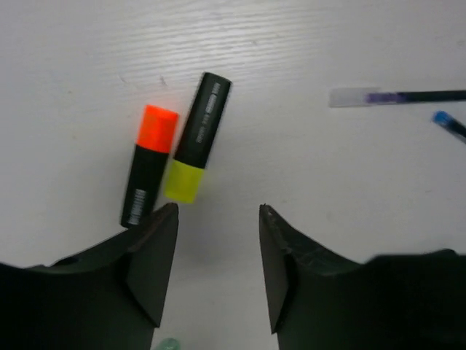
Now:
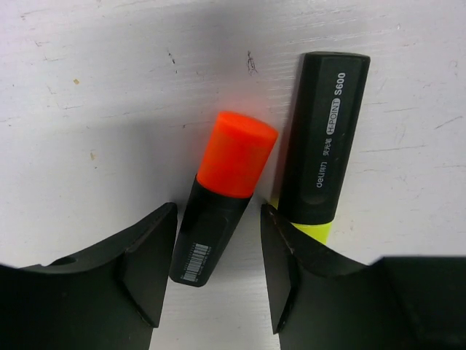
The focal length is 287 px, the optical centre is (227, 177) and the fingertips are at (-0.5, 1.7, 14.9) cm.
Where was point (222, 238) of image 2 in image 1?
[153, 183]
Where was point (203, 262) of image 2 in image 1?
[142, 206]
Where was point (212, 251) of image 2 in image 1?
[147, 195]
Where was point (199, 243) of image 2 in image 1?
[138, 188]
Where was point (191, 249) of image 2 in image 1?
[134, 194]
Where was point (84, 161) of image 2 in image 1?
[71, 138]
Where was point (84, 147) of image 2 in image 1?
[73, 129]
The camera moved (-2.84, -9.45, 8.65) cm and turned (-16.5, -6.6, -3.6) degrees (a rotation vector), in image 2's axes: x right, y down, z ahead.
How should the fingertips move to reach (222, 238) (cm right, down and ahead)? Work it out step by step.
Match in image 1: (153, 183)
Lens distortion: small
Without the rotation = (153, 183) rotated by (16.5, 6.6, 3.6) degrees = (188, 95)
Parallax in y = 95 - 238 = -143 px
Pixels from centre = 95 - 177 = -82 px
Depth = (focal length * move down - pixels from centre * move ahead) / parallax = (287 * (-9.45) - (-82) * 8.65) / (-143) = (-2712.15 - (-709.3)) / (-143) = -2002.85 / (-143) = 14.0 cm
Right of the camera = (x - centre x) * depth / focal length = (222 - 227) * 14.0 / 287 = -0.2 cm
Down from the camera = (y - centre y) * depth / focal length = (238 - 177) * 14.0 / 287 = 3.0 cm
Offset = (right, down, depth) - fingertips = (-0.2, 3.0, 14.0) - (-0.5, 1.7, 14.9) = (0.3, 1.3, -0.9) cm
Is that point where the fingertips would close? yes
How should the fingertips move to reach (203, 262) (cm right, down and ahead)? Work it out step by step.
Match in image 1: (142, 206)
Lens distortion: small
Without the rotation = (142, 206) rotated by (16.5, 6.6, 3.6) degrees = (177, 119)
Parallax in y = 119 - 262 = -143 px
Pixels from centre = 119 - 177 = -58 px
Depth = (focal length * move down - pixels from centre * move ahead) / parallax = (287 * (-9.45) - (-58) * 8.65) / (-143) = (-2712.15 - (-501.7)) / (-143) = -2210.45 / (-143) = 15.5 cm
Right of the camera = (x - centre x) * depth / focal length = (203 - 227) * 15.5 / 287 = -1.3 cm
Down from the camera = (y - centre y) * depth / focal length = (262 - 177) * 15.5 / 287 = 4.6 cm
Offset = (right, down, depth) - fingertips = (-1.3, 4.6, 15.5) - (-0.5, 1.7, 14.9) = (-0.8, 2.9, 0.6) cm
Is that point where the fingertips would close? no
